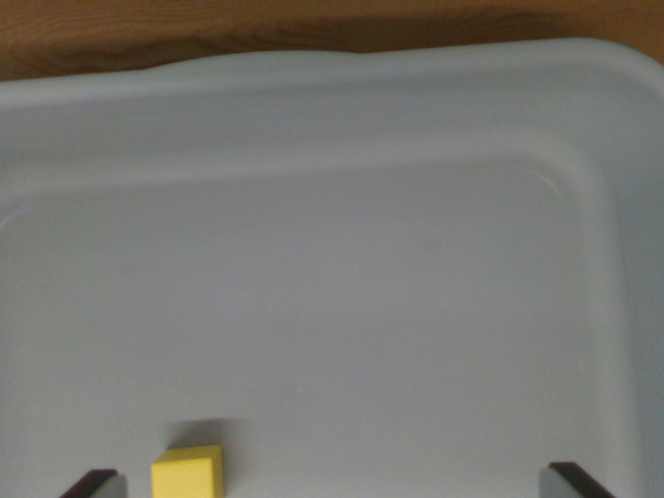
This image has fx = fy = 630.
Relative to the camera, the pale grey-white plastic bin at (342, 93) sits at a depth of 45.8cm.
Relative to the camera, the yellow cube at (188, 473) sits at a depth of 46.1cm.
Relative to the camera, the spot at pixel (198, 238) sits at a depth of 51.5cm.
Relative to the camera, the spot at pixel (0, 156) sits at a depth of 49.7cm.
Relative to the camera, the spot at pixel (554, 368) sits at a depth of 51.6cm.
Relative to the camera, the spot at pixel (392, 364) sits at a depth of 51.3cm.
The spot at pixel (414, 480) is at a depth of 50.8cm.
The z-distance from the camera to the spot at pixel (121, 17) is 52.6cm.
